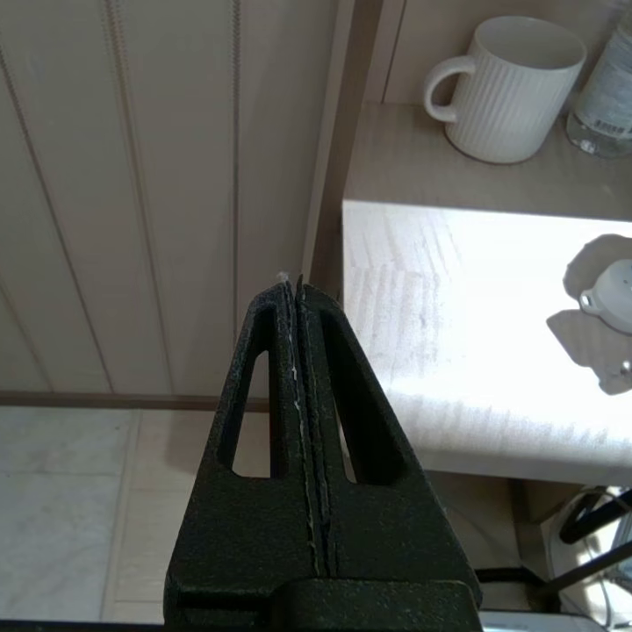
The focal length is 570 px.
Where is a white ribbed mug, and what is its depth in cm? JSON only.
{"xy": [516, 68], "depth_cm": 47.7}
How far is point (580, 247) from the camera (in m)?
0.473
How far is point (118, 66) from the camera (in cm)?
61.6
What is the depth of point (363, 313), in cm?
42.4
